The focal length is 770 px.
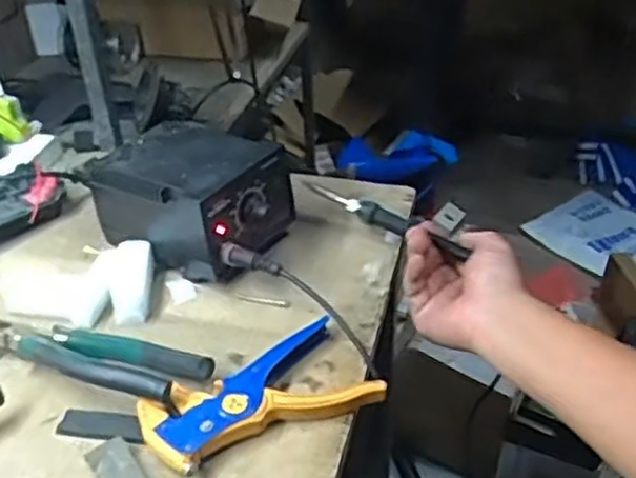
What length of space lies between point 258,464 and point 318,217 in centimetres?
28.7

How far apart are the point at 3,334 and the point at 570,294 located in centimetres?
138.5

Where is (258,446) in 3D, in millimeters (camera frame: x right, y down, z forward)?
(-41, 144, 529)

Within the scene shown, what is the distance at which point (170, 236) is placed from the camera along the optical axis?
2.163 feet

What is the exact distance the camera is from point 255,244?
687 mm

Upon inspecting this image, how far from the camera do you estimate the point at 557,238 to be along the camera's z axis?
186.6cm

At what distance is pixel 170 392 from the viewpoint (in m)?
0.531

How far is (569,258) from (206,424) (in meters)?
1.471

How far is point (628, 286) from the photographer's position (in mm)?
1598

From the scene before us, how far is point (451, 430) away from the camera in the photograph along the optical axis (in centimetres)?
128.7

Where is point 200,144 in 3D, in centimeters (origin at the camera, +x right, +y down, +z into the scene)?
(-10.3, -8.1, 69.2)

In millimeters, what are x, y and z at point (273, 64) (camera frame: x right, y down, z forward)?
(-74, -296, 1356)

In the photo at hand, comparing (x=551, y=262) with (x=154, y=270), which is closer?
(x=154, y=270)

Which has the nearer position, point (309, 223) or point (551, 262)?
point (309, 223)

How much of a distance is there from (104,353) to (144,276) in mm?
90

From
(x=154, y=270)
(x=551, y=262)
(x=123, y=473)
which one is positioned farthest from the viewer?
(x=551, y=262)

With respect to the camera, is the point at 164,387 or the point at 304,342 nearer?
the point at 164,387

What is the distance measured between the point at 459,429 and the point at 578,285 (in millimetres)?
612

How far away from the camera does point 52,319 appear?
634 mm

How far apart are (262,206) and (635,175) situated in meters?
1.638

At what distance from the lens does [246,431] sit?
1.725 feet

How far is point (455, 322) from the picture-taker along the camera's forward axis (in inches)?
23.87

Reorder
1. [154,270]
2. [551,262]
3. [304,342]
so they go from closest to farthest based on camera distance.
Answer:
[304,342] < [154,270] < [551,262]
